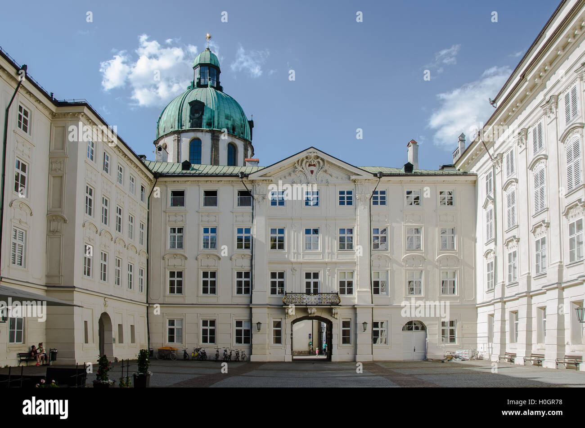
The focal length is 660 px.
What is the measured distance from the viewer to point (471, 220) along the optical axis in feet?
144

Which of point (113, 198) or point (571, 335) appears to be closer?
point (571, 335)

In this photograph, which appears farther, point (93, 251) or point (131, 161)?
point (131, 161)

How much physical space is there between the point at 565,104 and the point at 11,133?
24120 millimetres

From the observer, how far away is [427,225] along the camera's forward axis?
44.0m

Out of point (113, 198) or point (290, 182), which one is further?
point (290, 182)

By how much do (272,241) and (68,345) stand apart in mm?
16852

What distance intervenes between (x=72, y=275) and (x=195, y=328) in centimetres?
1381

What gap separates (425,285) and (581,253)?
16.2 metres

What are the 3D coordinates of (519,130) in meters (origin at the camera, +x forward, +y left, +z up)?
(34.88, -11.93, 4.37)

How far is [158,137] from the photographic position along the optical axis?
199ft

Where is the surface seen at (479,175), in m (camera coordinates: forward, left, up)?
(43.25, -12.16, 2.52)

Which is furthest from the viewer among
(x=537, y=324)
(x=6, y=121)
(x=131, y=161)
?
(x=131, y=161)

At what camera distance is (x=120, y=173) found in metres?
39.2

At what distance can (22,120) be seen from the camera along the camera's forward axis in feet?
96.3

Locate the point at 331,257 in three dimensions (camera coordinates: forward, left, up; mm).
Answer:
(43750, -2561, -2872)

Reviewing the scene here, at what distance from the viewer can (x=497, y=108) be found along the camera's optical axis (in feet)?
121

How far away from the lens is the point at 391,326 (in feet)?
141

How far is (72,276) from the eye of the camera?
31.2 metres

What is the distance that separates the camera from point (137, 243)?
4228cm

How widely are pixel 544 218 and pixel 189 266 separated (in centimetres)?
2294

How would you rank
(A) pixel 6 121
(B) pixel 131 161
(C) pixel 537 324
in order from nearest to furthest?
(A) pixel 6 121 → (C) pixel 537 324 → (B) pixel 131 161

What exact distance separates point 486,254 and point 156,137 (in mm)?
33112
